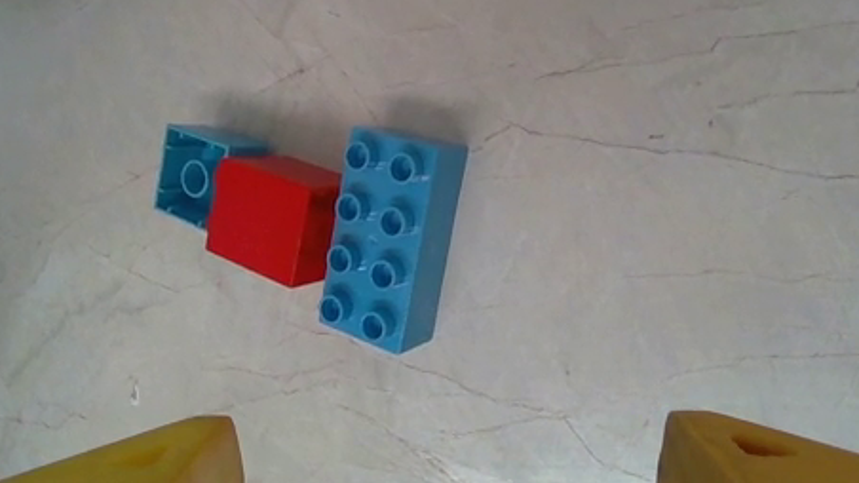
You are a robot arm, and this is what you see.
After swapping the positions of the blue oblong brick located at x=390, y=238 and the small blue brick located at x=189, y=173 in an editor, which side of the blue oblong brick located at x=390, y=238 is the small blue brick located at x=189, y=173 on, right or left? right
Relative to the red square brick located at x=276, y=217, is a leftward gripper move in the camera view a move toward or away from it? toward
Rotating the image by a half turn, which half holds the red square brick located at x=276, y=217, right or left? right
Suppose this picture is shown in an ordinary, unmirrored preview. Does the small blue brick located at x=189, y=173 appear on the right or left side of the blue oblong brick located at x=390, y=238? left
